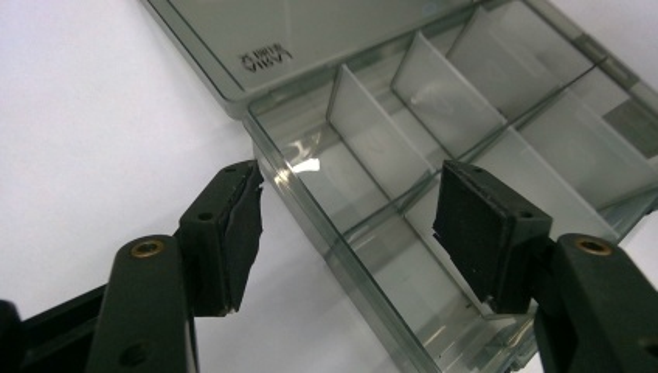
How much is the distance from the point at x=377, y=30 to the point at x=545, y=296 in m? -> Close to 0.196 m.
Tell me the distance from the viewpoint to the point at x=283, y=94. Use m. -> Roughly 0.144 m.
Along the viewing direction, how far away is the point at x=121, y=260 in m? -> Approximately 0.066 m.
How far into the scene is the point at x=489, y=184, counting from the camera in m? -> I'd estimate 0.090 m.
